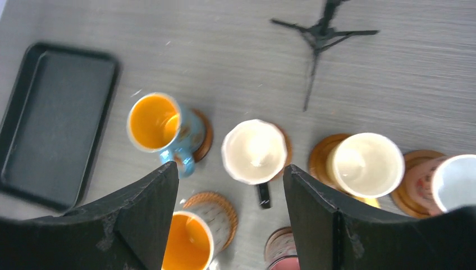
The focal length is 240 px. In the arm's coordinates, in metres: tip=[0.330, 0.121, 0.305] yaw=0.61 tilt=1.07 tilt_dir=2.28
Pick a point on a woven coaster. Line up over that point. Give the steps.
Woven coaster: pixel (200, 153)
Going straight down, the gripper lands at: (256, 175)
Error right in the image ≈ -0.111 m
Error up in the image ≈ 0.045 m
Image right, in the arm's axes = (cos(yaw), sin(yaw)) = (cos(0.61), sin(0.61)) = (0.820, 0.573)
Image up, in the arm's axes = (-sin(yaw), cos(yaw)) = (-0.573, 0.820)
Move = error right * image right + error up * image up = -0.111 * (0.820, 0.573) + 0.045 * (-0.573, 0.820) = (-0.117, -0.027) m
Goal = tip + move = (0.330, 0.121) + (-0.117, -0.027) = (0.213, 0.094) m
Distance to move = sqrt((-0.117)^2 + (-0.027)^2) = 0.120 m
Lined up already (within 0.02 m)? 0.120 >= 0.02, so no
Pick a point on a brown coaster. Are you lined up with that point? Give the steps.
Brown coaster: pixel (204, 197)
Going straight down, the gripper lands at: (256, 175)
Error right in the image ≈ -0.106 m
Error up in the image ≈ -0.035 m
Image right, in the arm's axes = (cos(yaw), sin(yaw)) = (cos(0.61), sin(0.61)) = (0.820, 0.573)
Image up, in the arm's axes = (-sin(yaw), cos(yaw)) = (-0.573, 0.820)
Move = error right * image right + error up * image up = -0.106 * (0.820, 0.573) + (-0.035) * (-0.573, 0.820) = (-0.067, -0.089) m
Goal = tip + move = (0.330, 0.121) + (-0.067, -0.089) = (0.263, 0.032) m
Distance to move = sqrt((-0.067)^2 + (-0.089)^2) = 0.111 m
Lined up (within 0.02 m)? 0.111 >= 0.02, so no
